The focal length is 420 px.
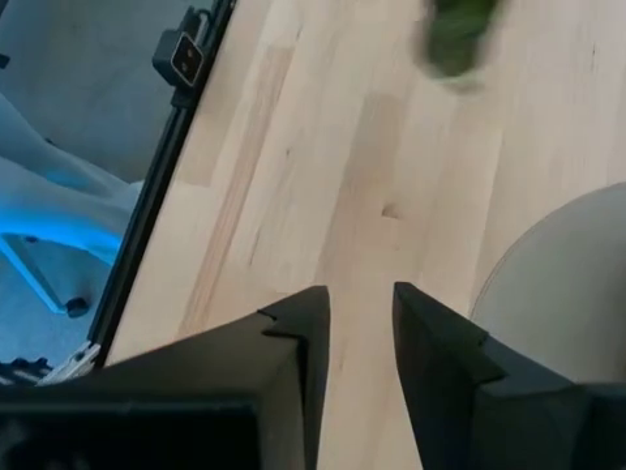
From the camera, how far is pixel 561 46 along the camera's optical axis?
0.418 metres

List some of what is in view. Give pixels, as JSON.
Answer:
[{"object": "pepper", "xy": [462, 38]}]

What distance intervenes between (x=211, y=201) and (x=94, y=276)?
0.969 metres

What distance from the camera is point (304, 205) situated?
0.430 metres

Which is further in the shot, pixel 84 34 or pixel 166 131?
pixel 84 34

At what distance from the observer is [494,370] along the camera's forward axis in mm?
63

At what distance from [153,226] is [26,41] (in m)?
1.630

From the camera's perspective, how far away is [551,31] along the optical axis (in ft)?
1.393

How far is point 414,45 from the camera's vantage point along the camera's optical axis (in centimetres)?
45.4

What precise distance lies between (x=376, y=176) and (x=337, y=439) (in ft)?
0.803

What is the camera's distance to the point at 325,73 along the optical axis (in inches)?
18.43

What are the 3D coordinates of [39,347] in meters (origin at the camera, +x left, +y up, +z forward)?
(0.783, -0.324, 1.205)

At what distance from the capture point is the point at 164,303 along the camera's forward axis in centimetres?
43.4

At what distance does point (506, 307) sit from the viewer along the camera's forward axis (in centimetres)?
36.3

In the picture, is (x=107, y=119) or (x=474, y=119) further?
(x=107, y=119)

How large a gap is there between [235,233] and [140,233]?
10.9cm

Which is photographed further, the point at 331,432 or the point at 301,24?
the point at 301,24

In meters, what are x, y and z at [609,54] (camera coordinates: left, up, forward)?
(-0.289, 0.176, 0.405)
